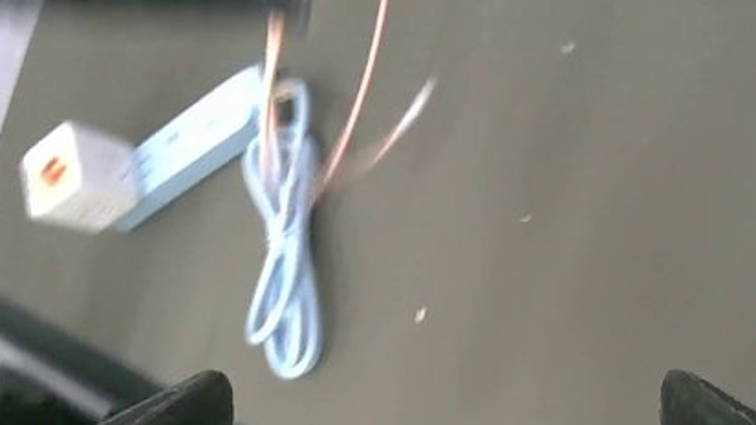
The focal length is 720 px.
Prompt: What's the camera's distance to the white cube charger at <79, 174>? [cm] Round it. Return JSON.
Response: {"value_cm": 51}

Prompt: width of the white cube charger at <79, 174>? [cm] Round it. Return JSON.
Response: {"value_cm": 9}

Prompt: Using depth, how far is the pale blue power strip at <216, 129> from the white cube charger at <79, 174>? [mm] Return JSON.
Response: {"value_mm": 100}

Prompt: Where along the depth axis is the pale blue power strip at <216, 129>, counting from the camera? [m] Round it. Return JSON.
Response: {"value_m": 0.53}

